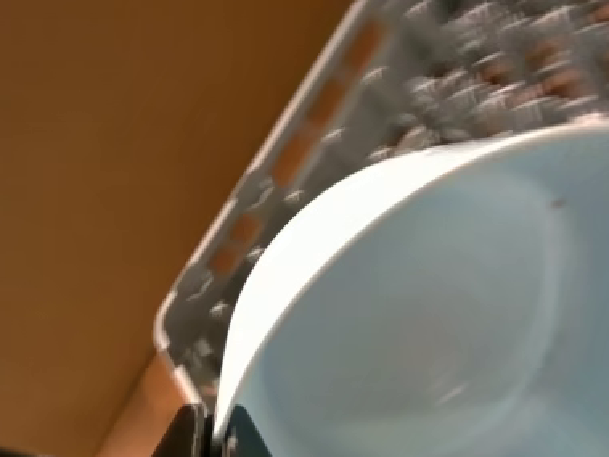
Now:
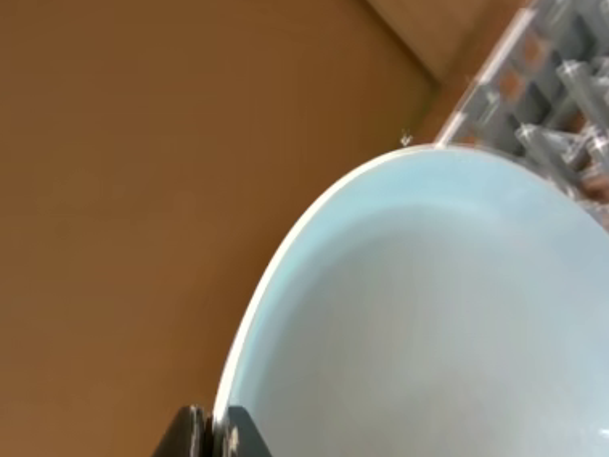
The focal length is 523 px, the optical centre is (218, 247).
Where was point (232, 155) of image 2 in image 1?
[149, 60]
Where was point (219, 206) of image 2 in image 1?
[137, 114]
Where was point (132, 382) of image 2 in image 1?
[55, 292]
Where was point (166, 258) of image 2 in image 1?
[84, 166]
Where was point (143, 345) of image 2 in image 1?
[65, 255]
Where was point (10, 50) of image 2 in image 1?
out of view
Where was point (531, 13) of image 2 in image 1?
out of view
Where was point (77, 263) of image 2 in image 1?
out of view
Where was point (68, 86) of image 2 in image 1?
out of view
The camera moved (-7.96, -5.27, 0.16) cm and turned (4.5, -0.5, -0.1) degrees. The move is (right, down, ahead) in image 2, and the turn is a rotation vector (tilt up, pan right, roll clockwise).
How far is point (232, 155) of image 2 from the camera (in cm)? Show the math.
Same point in image 1: (149, 60)
Lens distortion: small
Without the rotation = (149, 60) rotated by (-4.5, 0.5, 0.1) degrees = (156, 105)
Shift in x = 156 - 232 = -76 px
Pixels from centre = 156 - 218 = -62 px
Depth = (focal length * move right - pixels from centre * move ahead) / shift = (523 * (-7.96) - (-62) * 0.16) / (-76) = (-4163.08 - (-9.92)) / (-76) = -4153.16 / (-76) = 54.6 cm
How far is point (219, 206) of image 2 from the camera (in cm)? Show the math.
Same point in image 1: (137, 114)
Lens distortion: small
Without the rotation = (137, 114) rotated by (-4.5, 0.5, 0.1) degrees = (143, 157)
Shift in x = 143 - 219 = -76 px
Pixels from centre = 143 - 218 = -75 px
Depth = (focal length * move right - pixels from centre * move ahead) / shift = (523 * (-7.96) - (-75) * 0.16) / (-76) = (-4163.08 - (-12)) / (-76) = -4151.08 / (-76) = 54.6 cm
